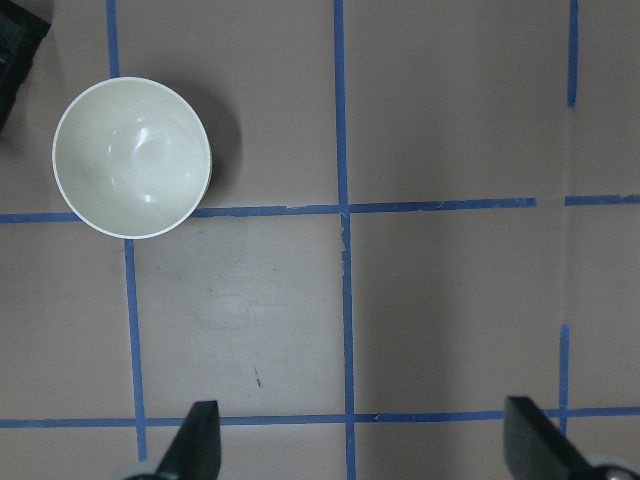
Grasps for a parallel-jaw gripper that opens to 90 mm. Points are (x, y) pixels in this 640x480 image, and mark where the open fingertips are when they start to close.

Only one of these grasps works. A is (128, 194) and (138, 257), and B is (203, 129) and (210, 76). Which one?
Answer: A

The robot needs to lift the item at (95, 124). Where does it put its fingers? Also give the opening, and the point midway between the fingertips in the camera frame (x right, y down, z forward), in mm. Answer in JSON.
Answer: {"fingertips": [[141, 195], [144, 250]], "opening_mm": 56, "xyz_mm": [-184, -19, 476]}

